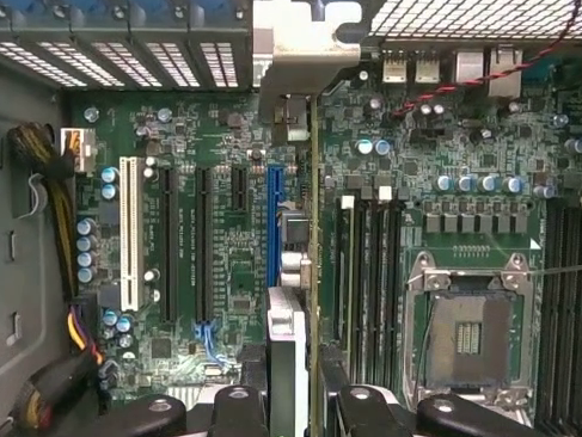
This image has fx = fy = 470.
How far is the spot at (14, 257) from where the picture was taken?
21cm
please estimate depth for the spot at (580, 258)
29cm
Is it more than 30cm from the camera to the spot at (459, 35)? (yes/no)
no
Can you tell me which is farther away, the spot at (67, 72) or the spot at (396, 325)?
the spot at (396, 325)
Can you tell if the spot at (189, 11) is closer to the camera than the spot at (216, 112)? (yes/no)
yes
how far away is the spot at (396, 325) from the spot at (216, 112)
16cm
